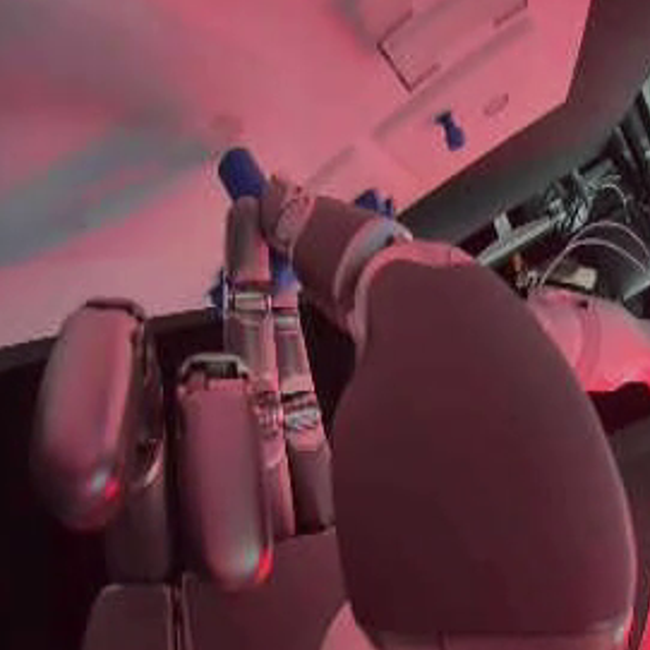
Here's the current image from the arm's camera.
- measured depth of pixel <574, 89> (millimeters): 229
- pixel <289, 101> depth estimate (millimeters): 139
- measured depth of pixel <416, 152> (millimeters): 224
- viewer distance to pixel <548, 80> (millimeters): 196
